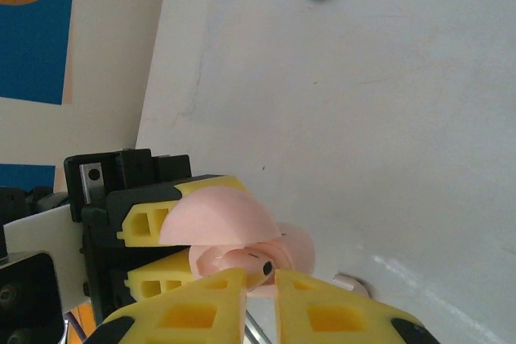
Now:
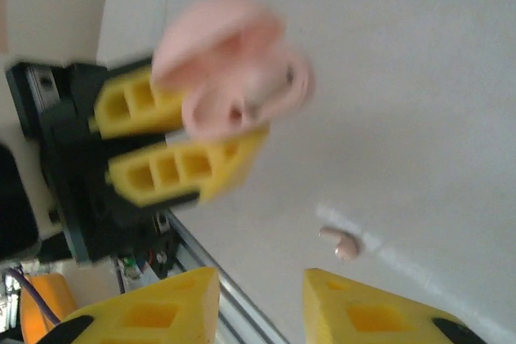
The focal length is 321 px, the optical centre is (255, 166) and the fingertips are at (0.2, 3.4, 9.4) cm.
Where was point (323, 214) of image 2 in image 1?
[337, 263]
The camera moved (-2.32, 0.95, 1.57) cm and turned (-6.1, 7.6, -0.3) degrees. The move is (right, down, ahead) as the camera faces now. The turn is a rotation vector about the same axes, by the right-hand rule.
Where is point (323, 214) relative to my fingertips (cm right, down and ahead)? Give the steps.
Same point in image 1: (337, 263)
Lens distortion: small
Without the rotation = (337, 263) rotated by (6.1, -7.6, 0.3) degrees = (291, 225)
Parallax in x = 291 - 323 = -32 px
Pixels from centre = 291 - 255 = 36 px
Depth = (focal length * move right - pixels from centre * move ahead) / parallax = (321 * (-2.32) - 36 * 1.57) / (-32) = (-744.72 - 56.52) / (-32) = -801.24 / (-32) = 25.0 cm
Right of the camera = (x - centre x) * depth / focal length = (323 - 255) * 25.0 / 321 = 5.3 cm
Down from the camera = (y - centre y) * depth / focal length = (214 - 166) * 25.0 / 321 = 3.7 cm
Offset = (right, down, depth) - fingertips = (5.3, 3.7, 25.0) - (0.2, 3.4, 9.4) = (5.1, 0.3, 15.6) cm
Between the fingers? no
